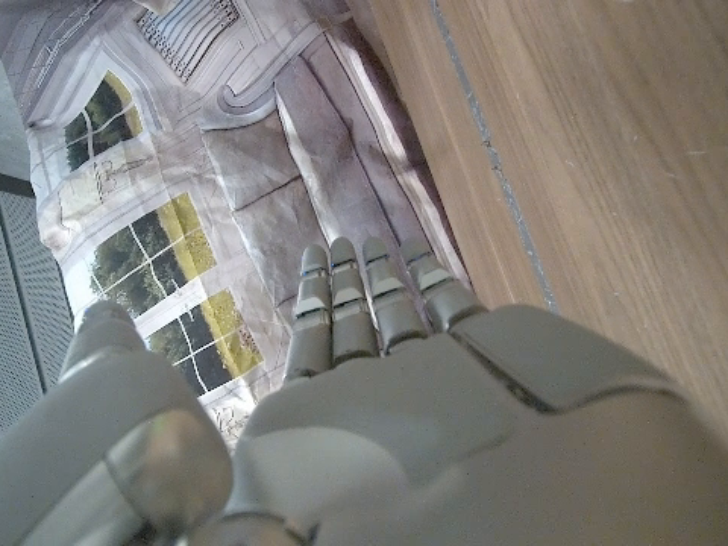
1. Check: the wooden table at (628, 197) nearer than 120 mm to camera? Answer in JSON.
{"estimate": false}
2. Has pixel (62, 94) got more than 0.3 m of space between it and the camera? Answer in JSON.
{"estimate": true}
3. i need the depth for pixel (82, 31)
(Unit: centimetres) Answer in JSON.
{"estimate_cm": 64.6}
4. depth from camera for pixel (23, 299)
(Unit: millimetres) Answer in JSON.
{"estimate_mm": 1132}
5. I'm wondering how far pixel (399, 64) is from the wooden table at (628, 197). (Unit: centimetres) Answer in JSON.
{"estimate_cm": 46.1}
